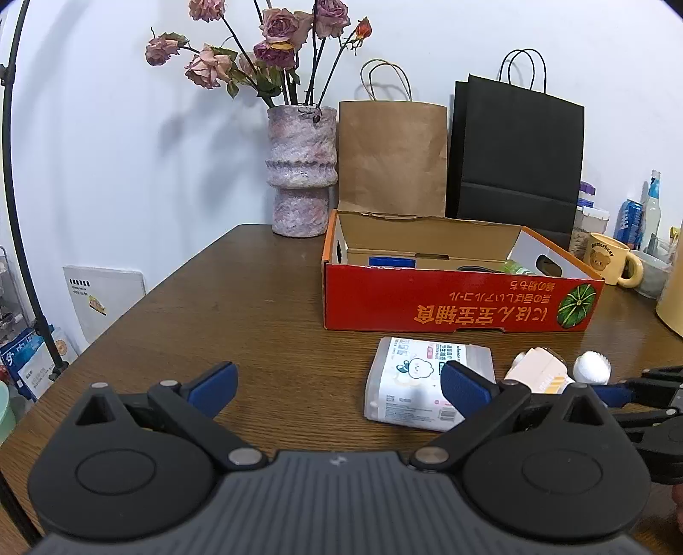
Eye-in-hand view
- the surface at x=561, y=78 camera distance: 46.8 cm
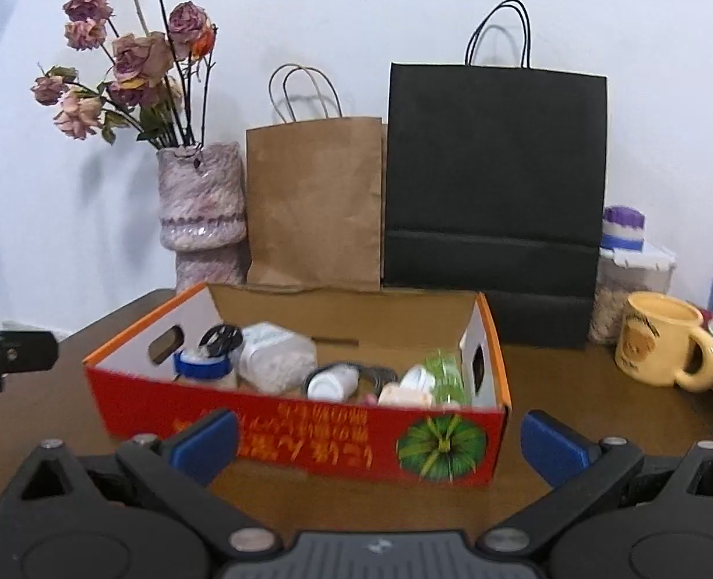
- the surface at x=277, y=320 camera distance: 51.5 cm
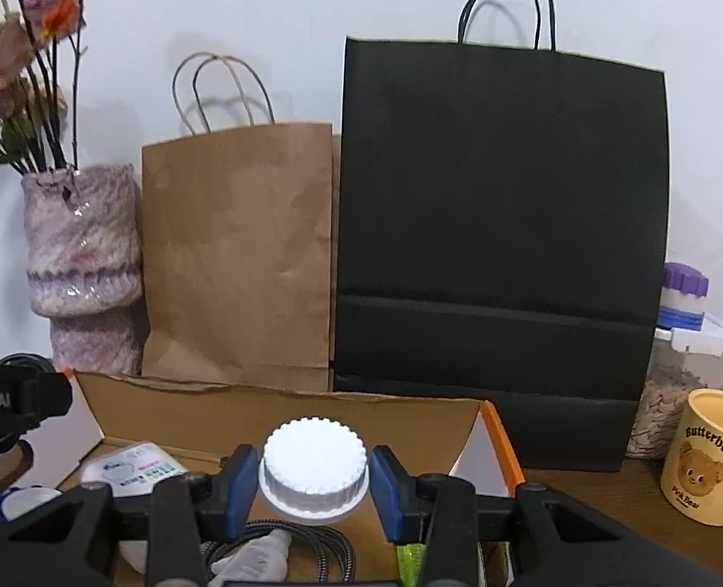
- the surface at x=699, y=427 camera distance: 26.6 cm
